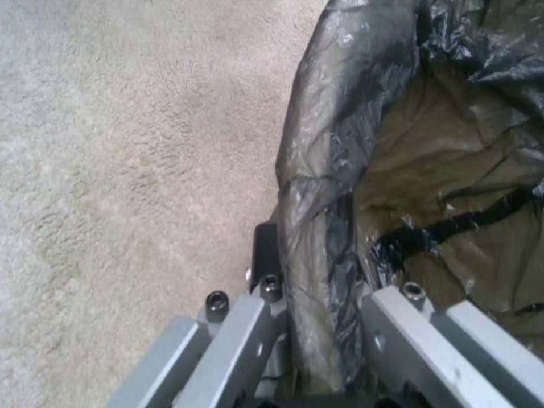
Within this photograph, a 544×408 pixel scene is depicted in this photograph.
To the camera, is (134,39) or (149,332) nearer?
(149,332)

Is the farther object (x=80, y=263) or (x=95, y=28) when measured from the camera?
(x=95, y=28)

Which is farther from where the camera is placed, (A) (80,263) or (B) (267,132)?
(B) (267,132)

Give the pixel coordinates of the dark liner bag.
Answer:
[323,186]

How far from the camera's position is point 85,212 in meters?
0.27

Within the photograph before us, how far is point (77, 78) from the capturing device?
30.3cm

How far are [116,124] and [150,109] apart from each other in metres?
0.04

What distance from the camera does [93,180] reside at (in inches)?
11.02

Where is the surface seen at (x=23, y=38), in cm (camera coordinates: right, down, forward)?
(-26.8, -13.4, 29.7)

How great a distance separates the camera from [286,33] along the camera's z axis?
42.3 centimetres

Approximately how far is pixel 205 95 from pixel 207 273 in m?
0.17

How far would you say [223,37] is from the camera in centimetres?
38.3

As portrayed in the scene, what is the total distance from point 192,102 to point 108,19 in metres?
0.12

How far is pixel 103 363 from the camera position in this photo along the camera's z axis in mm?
240

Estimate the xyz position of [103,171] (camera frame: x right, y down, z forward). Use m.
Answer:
(-0.175, -0.025, 0.285)

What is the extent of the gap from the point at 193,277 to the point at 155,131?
13.3cm

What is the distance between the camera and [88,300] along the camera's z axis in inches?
9.86

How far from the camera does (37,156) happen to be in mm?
270
